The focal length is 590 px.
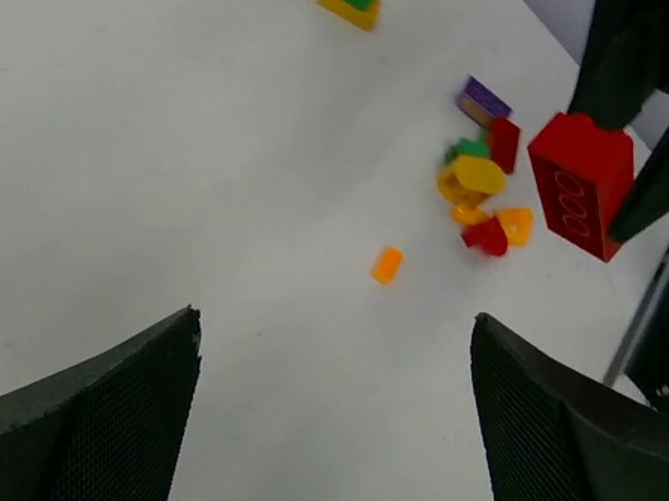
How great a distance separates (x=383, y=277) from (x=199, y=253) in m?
0.159

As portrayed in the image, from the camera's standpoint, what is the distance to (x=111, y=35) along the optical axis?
483mm

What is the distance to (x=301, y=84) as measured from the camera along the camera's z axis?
553mm

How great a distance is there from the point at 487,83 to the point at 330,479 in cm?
47.9

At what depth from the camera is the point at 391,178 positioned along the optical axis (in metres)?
0.562

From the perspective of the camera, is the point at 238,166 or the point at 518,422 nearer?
the point at 518,422

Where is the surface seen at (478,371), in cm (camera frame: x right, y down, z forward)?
(3.5, 2.9, 14.0)

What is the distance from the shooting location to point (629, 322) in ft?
2.114

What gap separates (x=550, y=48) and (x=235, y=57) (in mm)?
454

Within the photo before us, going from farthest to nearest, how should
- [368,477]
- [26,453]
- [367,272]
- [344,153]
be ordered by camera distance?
[344,153] > [367,272] > [368,477] > [26,453]

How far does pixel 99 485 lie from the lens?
3.75 inches

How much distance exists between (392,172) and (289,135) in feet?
0.353

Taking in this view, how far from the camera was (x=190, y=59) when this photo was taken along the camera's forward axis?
1.668 ft

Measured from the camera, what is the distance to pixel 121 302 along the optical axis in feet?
1.347

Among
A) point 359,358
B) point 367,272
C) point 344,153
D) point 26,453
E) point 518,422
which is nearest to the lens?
point 26,453

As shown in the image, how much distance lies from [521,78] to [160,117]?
0.453 meters

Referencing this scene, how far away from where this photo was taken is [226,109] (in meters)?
0.506

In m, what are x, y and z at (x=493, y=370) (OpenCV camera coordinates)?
(0.034, 0.026, 0.124)

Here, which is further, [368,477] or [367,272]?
[367,272]

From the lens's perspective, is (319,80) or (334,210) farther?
(319,80)

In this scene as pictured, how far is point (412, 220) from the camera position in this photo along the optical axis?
554 millimetres

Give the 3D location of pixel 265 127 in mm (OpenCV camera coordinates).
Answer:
(-60, -108, 518)

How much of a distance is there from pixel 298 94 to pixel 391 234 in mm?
156
